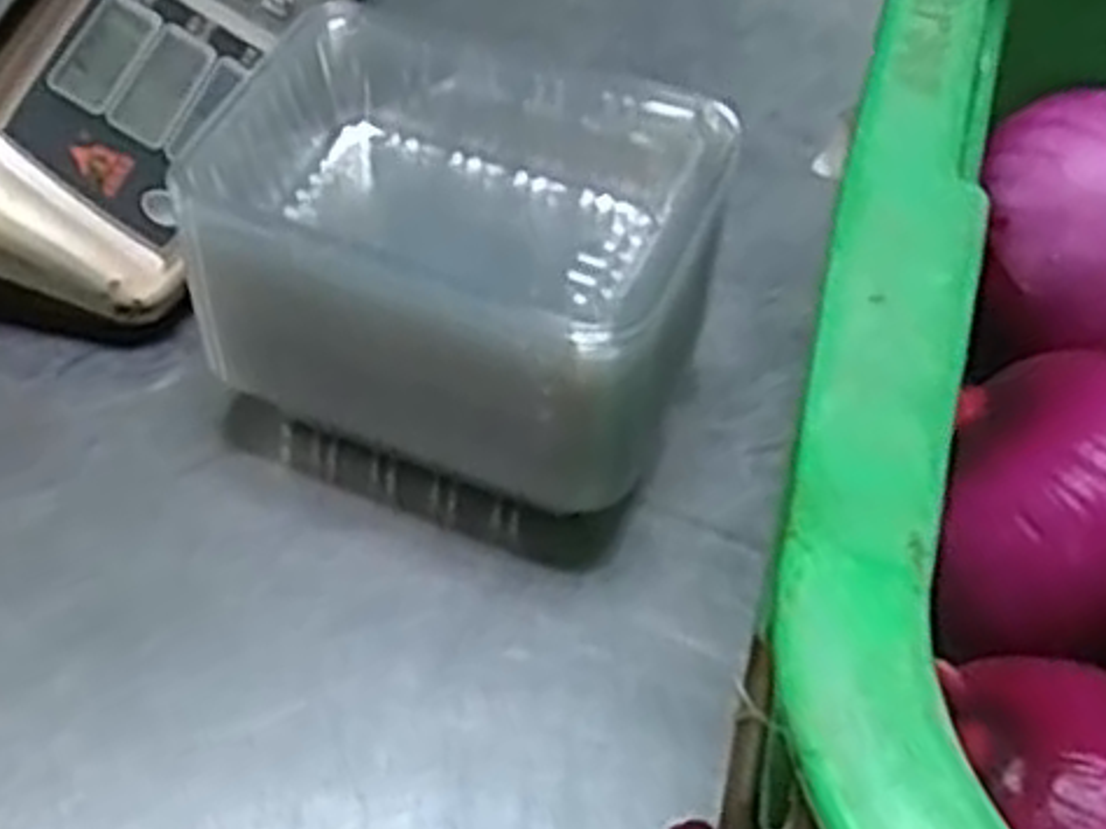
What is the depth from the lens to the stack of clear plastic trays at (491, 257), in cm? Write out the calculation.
Opposite edges: (169, 181), (701, 324)
Physical size across the view ≈ 21.6 cm
Apparent size = √((701 − 169)² + (324 − 181)²) = 551 px
Focal length ≈ 1450 px
Depth = focal length × physical size / apparent size = 1450 × 21.6 / 551 = 56.8 cm
